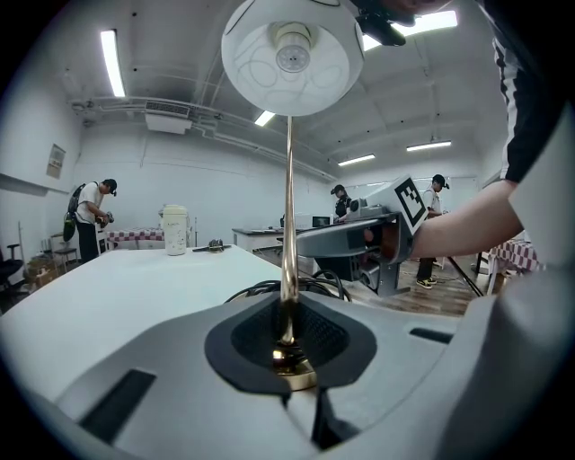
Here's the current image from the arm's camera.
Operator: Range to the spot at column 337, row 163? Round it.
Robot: About 4.2 m.
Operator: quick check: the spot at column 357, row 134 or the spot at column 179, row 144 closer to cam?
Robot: The spot at column 179, row 144.
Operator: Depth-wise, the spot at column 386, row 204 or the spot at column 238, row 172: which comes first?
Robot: The spot at column 386, row 204.
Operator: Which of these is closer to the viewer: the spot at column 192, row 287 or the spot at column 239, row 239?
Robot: The spot at column 192, row 287.
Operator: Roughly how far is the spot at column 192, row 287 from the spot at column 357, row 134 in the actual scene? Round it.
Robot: About 5.1 m.
